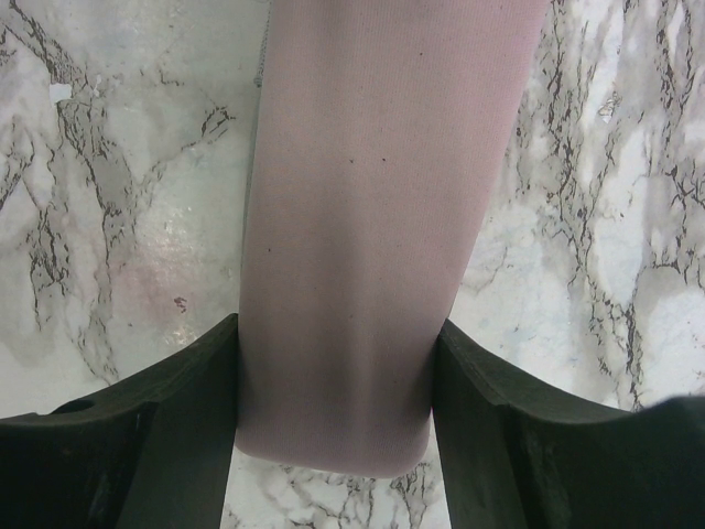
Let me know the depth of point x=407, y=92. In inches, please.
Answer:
roughly 4.1 inches
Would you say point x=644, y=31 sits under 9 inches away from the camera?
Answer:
yes
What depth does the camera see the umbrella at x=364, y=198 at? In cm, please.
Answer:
roughly 10.9 centimeters
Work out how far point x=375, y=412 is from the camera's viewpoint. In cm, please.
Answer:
roughly 12.8 centimeters
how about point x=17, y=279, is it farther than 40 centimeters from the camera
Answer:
no
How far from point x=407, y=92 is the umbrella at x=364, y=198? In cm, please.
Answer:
roughly 2.7 centimeters
